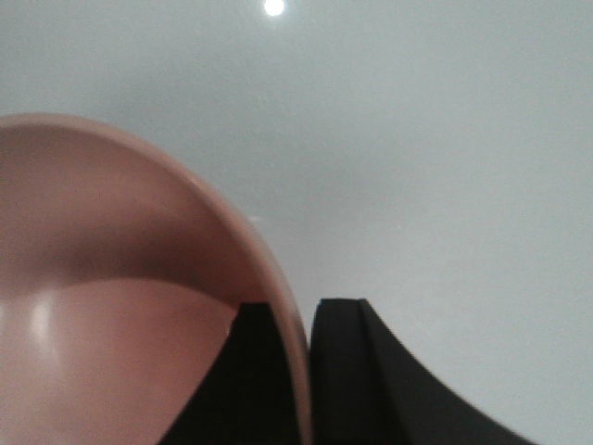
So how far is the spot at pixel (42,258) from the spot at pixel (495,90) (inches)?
9.9in
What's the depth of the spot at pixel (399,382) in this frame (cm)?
7.9cm
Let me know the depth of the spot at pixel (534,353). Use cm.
25.7cm
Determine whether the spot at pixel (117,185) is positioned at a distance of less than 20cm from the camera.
Yes
